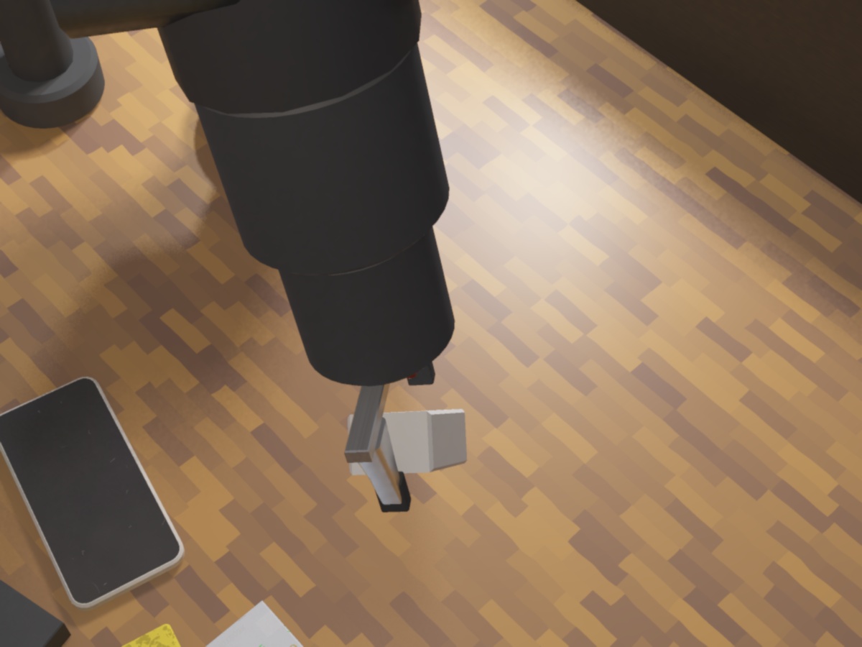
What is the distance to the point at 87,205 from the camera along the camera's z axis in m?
0.93

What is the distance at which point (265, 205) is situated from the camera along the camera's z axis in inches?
16.30

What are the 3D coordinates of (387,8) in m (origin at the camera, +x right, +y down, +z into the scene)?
(-0.013, -0.092, 0.384)

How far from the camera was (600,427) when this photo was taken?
33.11 inches

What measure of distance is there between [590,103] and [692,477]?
0.32m

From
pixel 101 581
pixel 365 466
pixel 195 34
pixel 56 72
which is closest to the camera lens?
pixel 195 34

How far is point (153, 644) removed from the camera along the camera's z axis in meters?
0.73

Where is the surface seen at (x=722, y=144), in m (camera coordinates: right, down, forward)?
(0.215, -0.132, 0.972)

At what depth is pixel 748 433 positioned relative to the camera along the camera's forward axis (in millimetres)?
840

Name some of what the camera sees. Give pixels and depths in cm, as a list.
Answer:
- block (424, 440): 49.0 cm

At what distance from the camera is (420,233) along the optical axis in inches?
16.95

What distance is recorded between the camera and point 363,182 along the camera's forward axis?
0.41 meters

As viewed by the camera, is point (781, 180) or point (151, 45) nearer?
point (781, 180)

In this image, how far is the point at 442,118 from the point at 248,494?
33.2cm

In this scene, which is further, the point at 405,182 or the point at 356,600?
the point at 356,600

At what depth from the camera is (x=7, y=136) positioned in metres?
0.97

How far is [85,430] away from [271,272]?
16.7 centimetres

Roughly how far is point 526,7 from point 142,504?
0.51m
